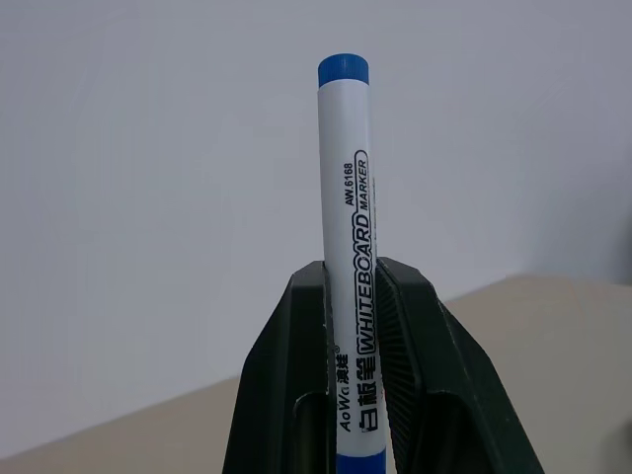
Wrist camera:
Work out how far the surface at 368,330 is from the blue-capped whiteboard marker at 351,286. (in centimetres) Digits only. 1.1
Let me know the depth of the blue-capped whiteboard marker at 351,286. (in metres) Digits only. 0.089
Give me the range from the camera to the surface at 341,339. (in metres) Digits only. 0.088
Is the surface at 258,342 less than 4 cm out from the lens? No
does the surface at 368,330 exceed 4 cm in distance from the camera Yes
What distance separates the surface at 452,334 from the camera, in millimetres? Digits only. 65
